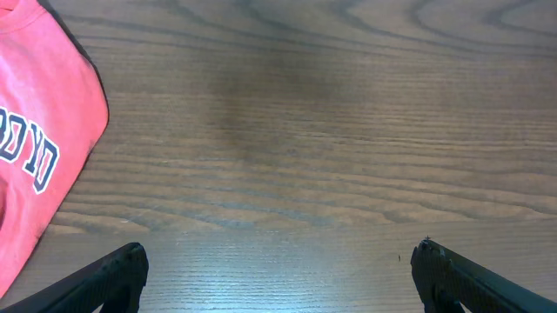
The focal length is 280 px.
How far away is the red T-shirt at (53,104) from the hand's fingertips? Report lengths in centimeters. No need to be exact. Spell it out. twenty-nine centimetres
